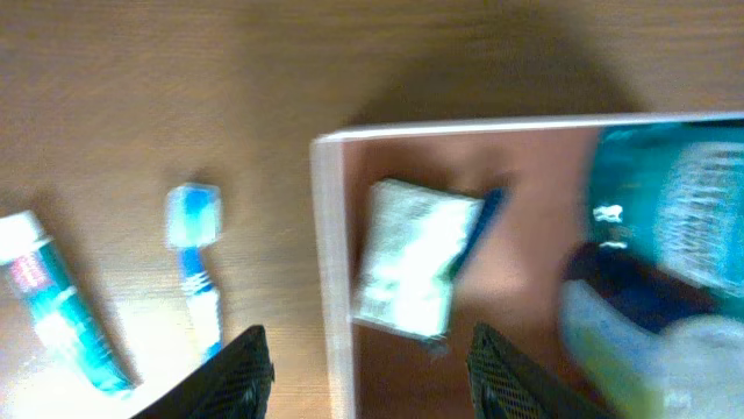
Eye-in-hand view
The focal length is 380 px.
If you read the photo like a line of Hebrew text, does the toothpaste tube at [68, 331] come after or before the middle?
After

If this photo were rotated a quarter turn anticlockwise, which part would the toothpaste tube end up in, top or bottom?
Bottom

